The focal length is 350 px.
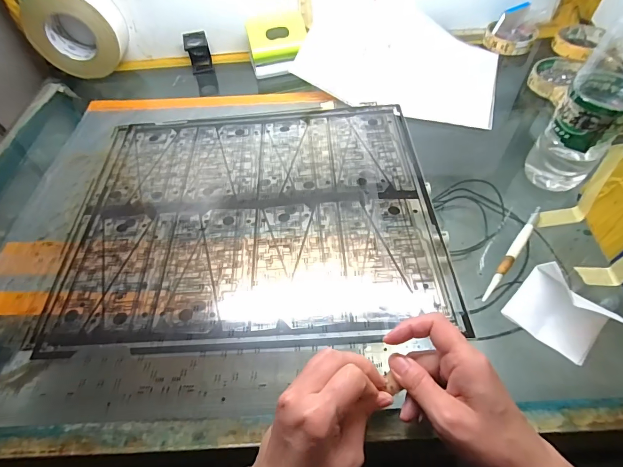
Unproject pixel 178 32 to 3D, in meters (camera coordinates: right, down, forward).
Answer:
(-0.240, -0.362, 0.628)

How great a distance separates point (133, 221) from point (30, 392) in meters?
0.300

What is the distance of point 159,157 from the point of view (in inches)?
19.53

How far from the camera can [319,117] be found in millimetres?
532

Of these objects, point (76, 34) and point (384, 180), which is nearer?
point (384, 180)

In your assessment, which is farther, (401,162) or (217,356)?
(401,162)

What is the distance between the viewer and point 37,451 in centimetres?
28.6

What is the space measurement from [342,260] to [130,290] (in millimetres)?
225

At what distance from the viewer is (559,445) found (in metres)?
0.759

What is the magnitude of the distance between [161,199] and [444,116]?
415 millimetres

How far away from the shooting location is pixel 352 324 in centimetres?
33.2

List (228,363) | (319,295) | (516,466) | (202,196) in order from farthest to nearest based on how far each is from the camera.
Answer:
(202,196)
(319,295)
(228,363)
(516,466)

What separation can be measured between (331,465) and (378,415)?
0.220 ft

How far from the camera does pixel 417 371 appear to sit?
270 millimetres

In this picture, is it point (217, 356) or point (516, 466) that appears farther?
point (217, 356)

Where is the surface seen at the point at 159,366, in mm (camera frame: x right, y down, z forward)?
(-138, 121, 316)

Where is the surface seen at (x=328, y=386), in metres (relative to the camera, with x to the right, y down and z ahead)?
(0.012, 0.105, 0.240)

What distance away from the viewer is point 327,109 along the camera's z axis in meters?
0.547

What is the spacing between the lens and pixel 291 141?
499 millimetres

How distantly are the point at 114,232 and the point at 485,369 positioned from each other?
40.3 centimetres

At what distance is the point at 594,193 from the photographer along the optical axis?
15.12 inches

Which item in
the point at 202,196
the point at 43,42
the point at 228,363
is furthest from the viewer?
the point at 43,42

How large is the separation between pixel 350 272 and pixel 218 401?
0.563ft
